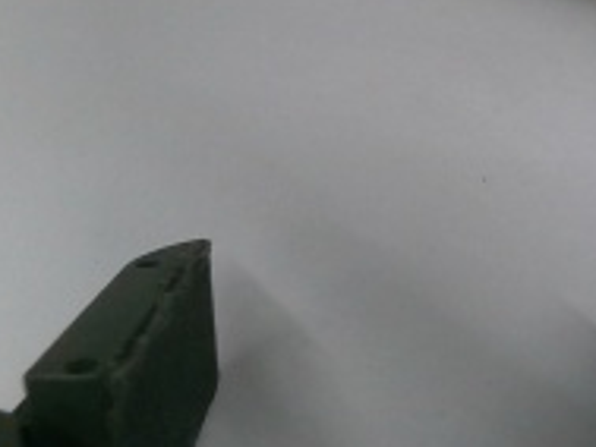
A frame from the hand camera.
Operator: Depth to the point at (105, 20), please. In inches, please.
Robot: That's 5.9 in.
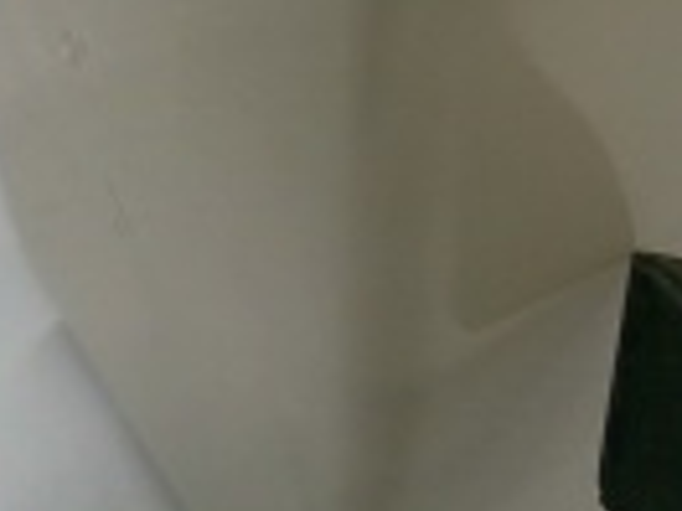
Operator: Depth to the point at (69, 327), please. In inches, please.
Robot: That's 9.5 in.
